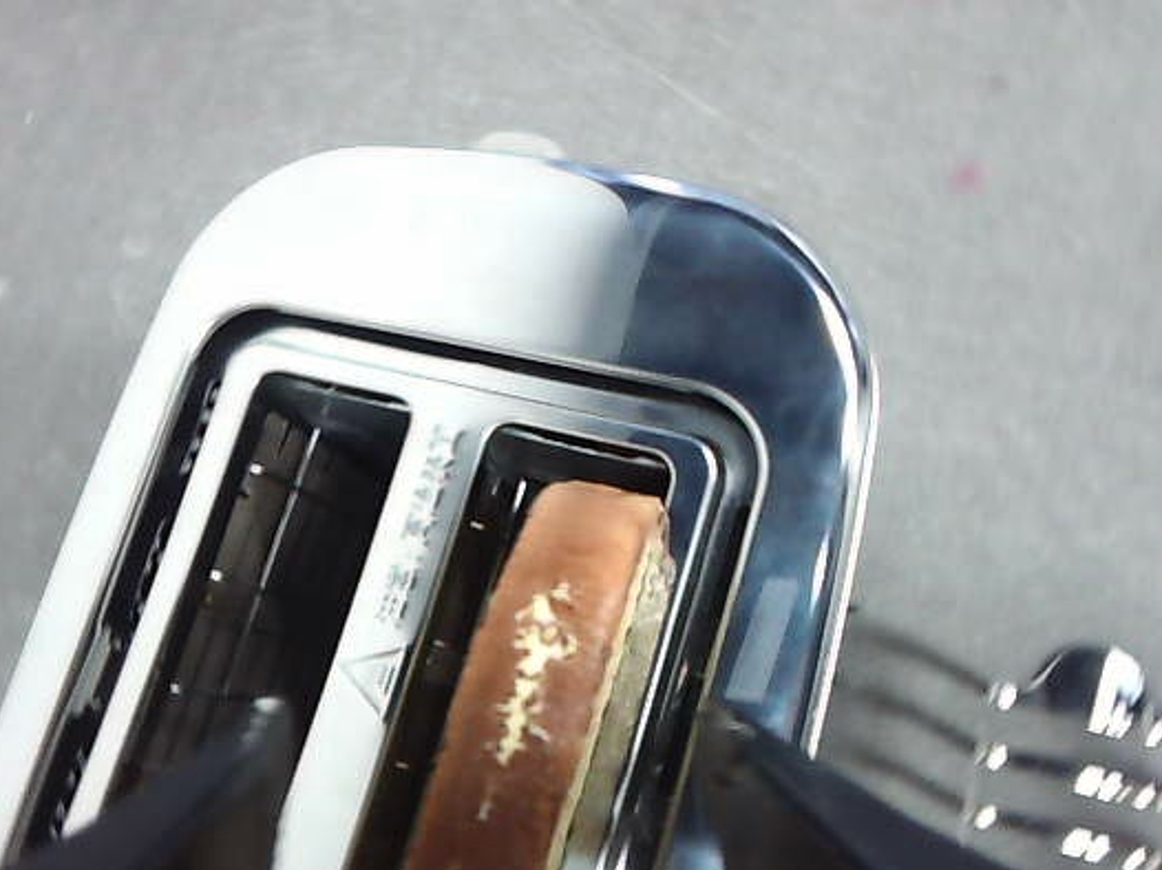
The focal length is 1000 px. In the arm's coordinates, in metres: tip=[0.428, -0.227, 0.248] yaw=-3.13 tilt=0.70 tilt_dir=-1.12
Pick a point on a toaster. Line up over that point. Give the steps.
Toaster: at (403, 341)
Where the gripper would land: (507, 735)
Offset right in the image ≈ -0.037 m
Offset up in the image ≈ 0.084 m
Image right, in the arm's axes = (cos(yaw), sin(yaw)) = (cos(-3.13), sin(-3.13)) = (-1.000, -0.012)
Image up, in the arm's axes = (-sin(yaw), cos(yaw)) = (0.012, -1.000)
Move = offset right × image right + offset up × image up = -0.037 × (-1.000, -0.012) + 0.084 × (0.012, -1.000) = (0.038, -0.084) m
Goal = tip + move = (0.428, -0.227) + (0.038, -0.084) = (0.466, -0.311) m
Length of the move = √(0.038² + (-0.084)²) = 0.092 m
Lined up before moving (within 0.02 m)? 0.092 ≥ 0.02, so no
